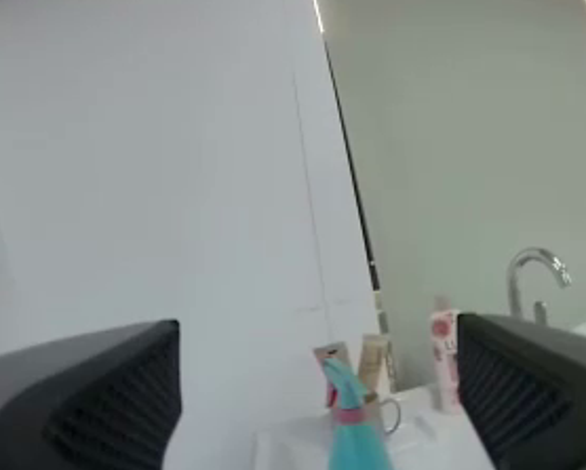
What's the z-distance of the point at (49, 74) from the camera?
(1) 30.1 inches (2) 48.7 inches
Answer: (1)
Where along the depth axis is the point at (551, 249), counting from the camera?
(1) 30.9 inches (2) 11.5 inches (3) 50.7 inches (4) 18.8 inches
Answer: (1)
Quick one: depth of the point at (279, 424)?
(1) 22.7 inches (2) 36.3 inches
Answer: (1)
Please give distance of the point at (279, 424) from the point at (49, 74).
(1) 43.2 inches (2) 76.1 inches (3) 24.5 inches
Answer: (1)
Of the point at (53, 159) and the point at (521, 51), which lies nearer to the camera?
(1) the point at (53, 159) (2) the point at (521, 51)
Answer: (1)
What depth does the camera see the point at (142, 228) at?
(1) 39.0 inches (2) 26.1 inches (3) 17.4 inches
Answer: (2)
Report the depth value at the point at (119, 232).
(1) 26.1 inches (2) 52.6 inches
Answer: (1)
